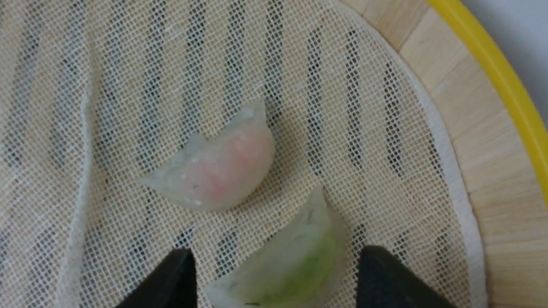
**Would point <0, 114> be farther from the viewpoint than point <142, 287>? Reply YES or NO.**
YES

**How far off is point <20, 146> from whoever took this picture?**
155 millimetres

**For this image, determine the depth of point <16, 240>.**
147 millimetres

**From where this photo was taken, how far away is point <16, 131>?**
156 millimetres

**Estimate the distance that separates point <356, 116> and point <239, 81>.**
43 millimetres

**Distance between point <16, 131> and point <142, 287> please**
91 millimetres

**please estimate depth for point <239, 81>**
169 millimetres

